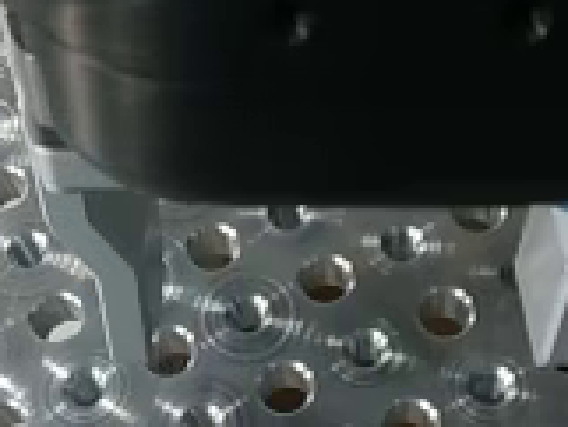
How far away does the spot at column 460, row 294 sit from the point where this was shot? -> 6.8 in
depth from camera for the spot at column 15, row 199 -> 7.6 in
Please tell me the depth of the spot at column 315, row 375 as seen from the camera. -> 6.6 in
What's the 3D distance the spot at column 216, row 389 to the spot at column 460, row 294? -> 1.7 in
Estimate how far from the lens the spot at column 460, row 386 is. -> 6.5 in
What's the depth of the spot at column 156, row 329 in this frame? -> 6.8 in
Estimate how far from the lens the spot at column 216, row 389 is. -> 6.6 in
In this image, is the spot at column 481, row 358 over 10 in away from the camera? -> No
